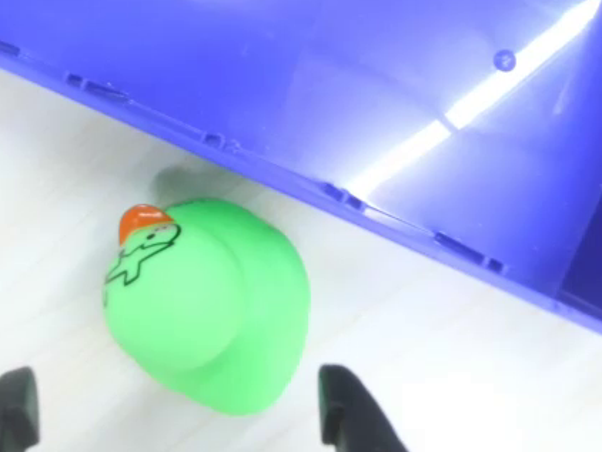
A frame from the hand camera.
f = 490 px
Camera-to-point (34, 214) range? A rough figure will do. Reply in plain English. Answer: 16 cm, roughly.
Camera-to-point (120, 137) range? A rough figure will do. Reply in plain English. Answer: 17 cm, roughly.
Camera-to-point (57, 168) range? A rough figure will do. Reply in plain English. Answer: 17 cm, roughly.
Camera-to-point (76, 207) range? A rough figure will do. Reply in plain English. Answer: 16 cm, roughly.
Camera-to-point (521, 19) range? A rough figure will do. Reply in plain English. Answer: 18 cm, roughly.
